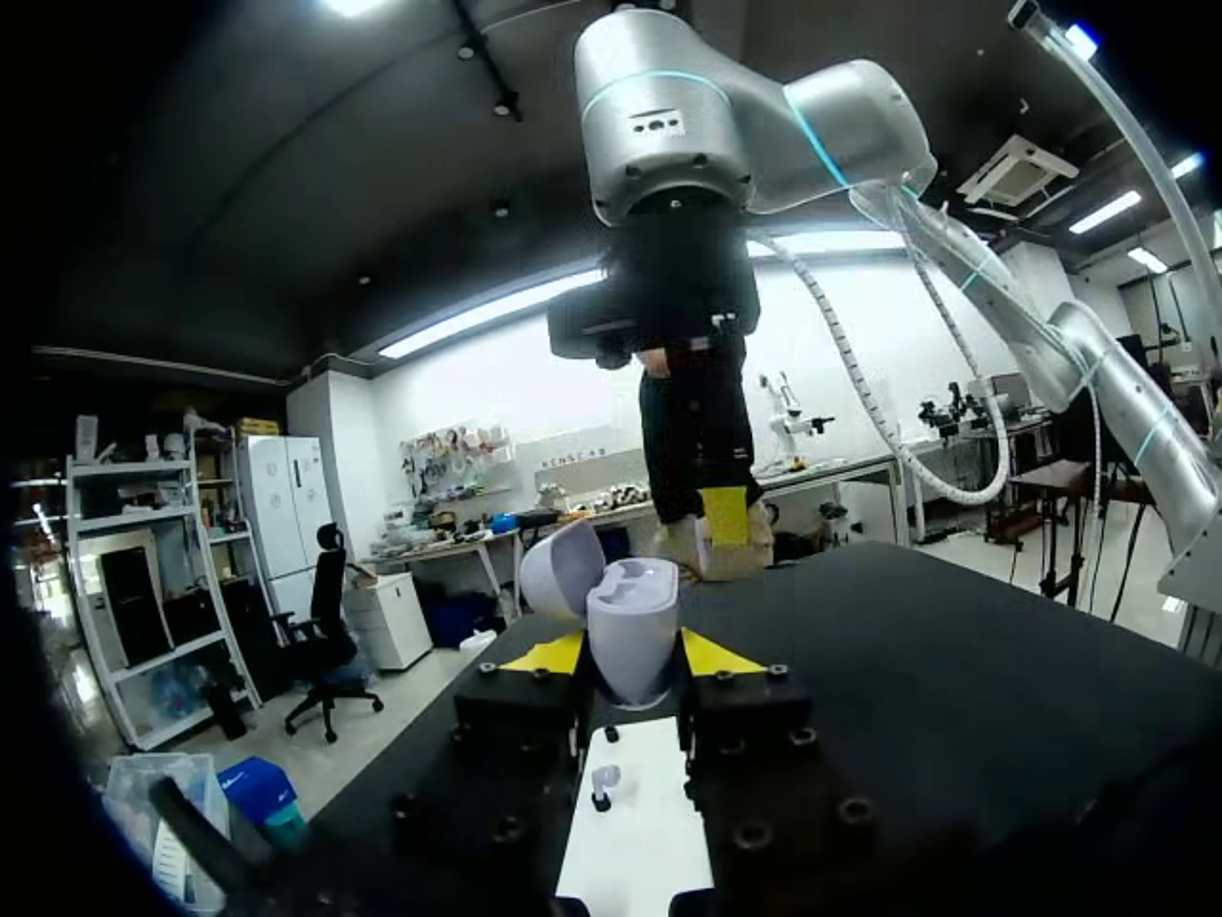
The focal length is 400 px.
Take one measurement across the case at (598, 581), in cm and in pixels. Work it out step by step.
Physical span: about 4.9 cm
Edges: (556, 534), (669, 658)
Apparent span = sqrt((669 - 556)^2 + (658 - 534)^2) = 168 px
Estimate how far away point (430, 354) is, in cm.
335.1
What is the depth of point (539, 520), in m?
2.627
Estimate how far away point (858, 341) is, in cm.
287.3
